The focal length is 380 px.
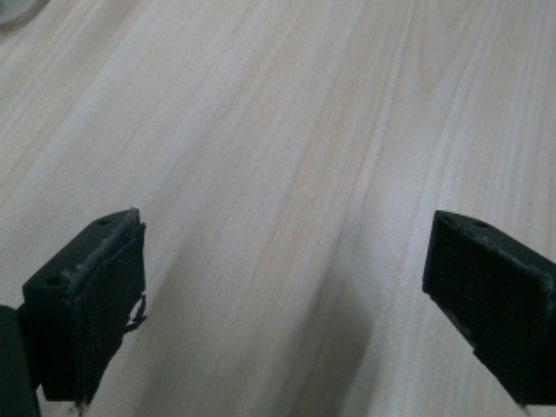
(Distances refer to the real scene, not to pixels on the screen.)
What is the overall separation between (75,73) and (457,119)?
15.0cm

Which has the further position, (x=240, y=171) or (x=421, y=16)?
(x=421, y=16)

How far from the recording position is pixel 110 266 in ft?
0.24

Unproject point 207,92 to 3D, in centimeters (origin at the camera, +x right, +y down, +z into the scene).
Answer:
(-2.7, -4.4, 14.3)

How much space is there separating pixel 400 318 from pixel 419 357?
0.01m

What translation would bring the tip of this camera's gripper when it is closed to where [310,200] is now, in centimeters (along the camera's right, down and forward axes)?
(0.9, -1.0, 2.1)

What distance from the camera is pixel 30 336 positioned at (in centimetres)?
6.0

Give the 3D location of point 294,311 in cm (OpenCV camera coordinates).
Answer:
(0.5, 3.3, 12.1)

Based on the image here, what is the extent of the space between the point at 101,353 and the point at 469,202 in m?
0.13

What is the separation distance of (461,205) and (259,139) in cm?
7.8

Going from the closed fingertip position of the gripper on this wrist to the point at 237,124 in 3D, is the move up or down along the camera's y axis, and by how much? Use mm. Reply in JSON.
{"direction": "up", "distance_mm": 39}

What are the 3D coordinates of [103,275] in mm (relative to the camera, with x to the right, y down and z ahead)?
(-33, 13, 70)

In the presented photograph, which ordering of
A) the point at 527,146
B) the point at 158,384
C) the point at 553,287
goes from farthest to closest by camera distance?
the point at 527,146, the point at 158,384, the point at 553,287

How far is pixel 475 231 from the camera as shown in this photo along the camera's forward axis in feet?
0.26

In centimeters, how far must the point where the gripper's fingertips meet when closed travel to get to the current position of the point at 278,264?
1.6

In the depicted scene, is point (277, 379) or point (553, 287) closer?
point (553, 287)

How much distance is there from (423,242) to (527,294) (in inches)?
2.72

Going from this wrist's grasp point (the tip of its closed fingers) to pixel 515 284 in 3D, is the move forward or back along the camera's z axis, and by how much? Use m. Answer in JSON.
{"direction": "back", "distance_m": 0.044}

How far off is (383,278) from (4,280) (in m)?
0.12

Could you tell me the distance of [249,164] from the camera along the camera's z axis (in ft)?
0.44

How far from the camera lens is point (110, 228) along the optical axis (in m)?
0.08

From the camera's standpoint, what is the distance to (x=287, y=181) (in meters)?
0.14

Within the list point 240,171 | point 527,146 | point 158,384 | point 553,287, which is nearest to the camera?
point 553,287

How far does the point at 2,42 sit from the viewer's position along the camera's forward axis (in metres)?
0.14

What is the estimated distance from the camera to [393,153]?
0.15 meters

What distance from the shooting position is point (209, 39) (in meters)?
0.15
